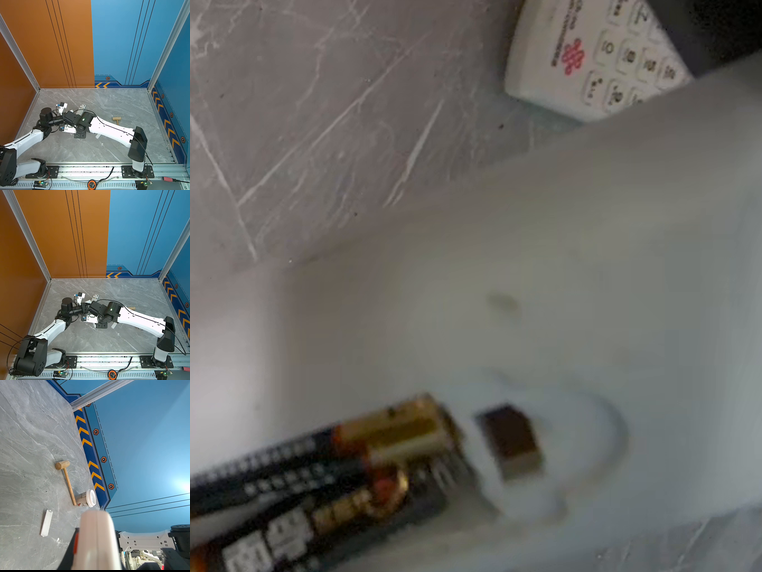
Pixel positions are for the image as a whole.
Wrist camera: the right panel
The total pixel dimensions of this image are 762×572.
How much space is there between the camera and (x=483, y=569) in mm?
105

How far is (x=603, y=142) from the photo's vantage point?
0.086 metres

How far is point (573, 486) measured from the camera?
0.098 meters

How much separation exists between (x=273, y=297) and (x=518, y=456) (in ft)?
0.108

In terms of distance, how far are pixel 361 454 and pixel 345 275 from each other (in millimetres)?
20

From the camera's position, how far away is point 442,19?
0.284 metres

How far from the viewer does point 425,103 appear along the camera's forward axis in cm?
28.9

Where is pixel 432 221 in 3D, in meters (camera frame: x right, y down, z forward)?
(-0.005, -0.007, 0.085)

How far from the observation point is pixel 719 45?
95mm

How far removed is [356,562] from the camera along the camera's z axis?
0.331 feet

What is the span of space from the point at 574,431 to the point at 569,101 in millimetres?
219

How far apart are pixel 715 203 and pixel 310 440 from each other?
0.048 meters

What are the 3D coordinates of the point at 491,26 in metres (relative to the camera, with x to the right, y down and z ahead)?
(0.005, -0.093, 0.297)

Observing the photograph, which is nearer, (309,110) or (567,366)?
(567,366)

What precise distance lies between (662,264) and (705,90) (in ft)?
0.058

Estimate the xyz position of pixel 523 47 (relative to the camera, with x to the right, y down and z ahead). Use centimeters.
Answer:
(1.5, -8.0, 28.4)

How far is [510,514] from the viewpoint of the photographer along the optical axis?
10.0cm

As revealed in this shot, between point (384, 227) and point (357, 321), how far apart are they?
0.011 m

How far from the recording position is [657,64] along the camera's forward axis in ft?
1.030
